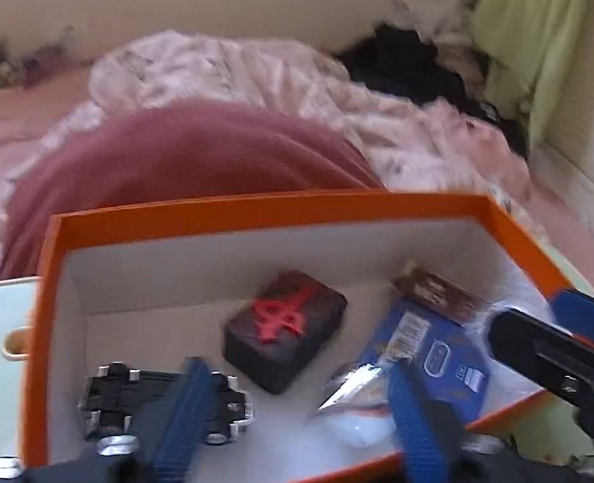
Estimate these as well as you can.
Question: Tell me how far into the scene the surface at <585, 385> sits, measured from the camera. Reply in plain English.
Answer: Approximately 3.1 inches.

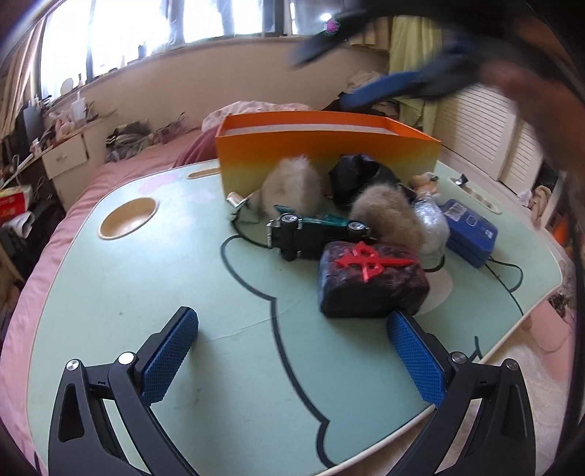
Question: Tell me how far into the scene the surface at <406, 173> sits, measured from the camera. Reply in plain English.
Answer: Approximately 9.1 inches.

